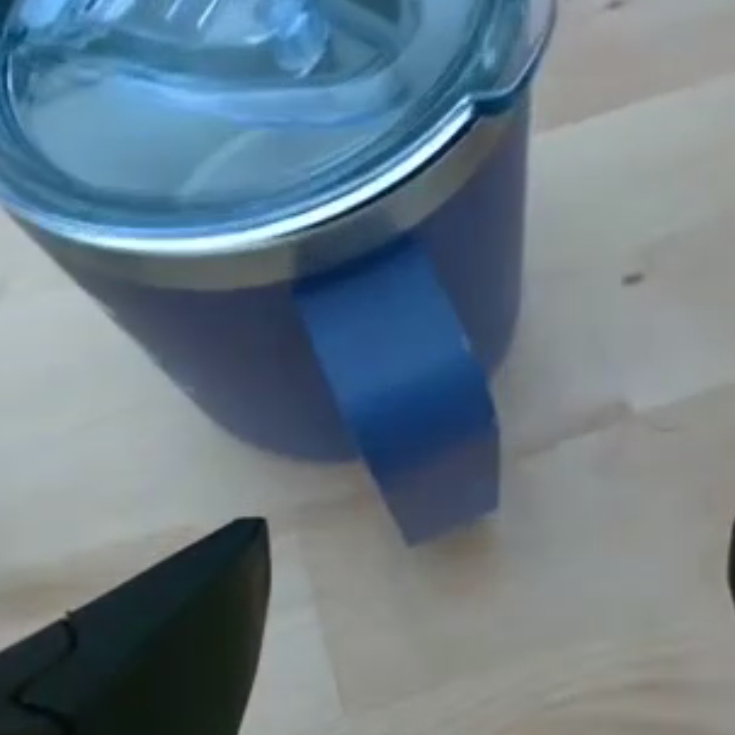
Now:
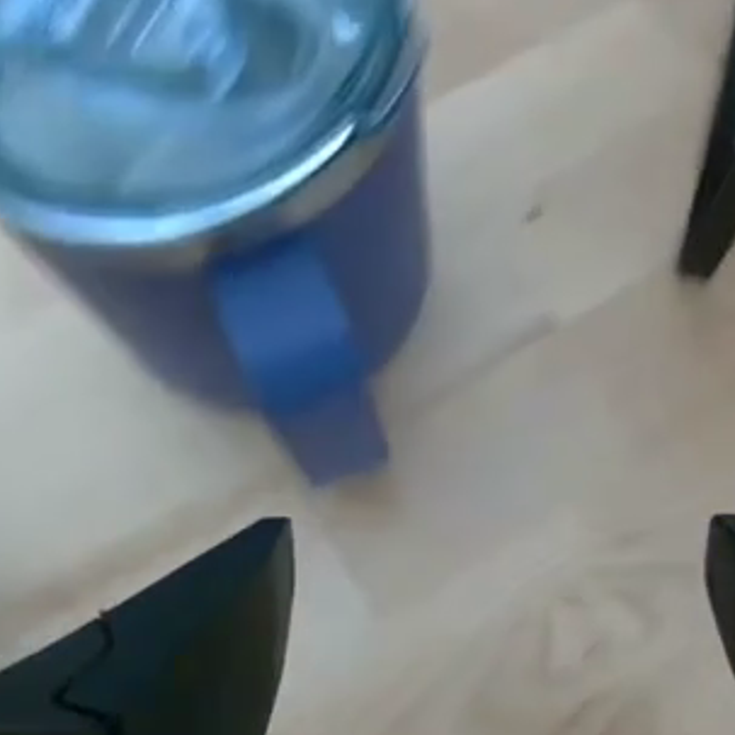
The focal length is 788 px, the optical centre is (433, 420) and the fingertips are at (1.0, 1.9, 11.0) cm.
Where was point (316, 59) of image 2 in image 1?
[419, 32]
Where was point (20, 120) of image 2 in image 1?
[60, 128]
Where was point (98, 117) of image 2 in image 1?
[153, 119]
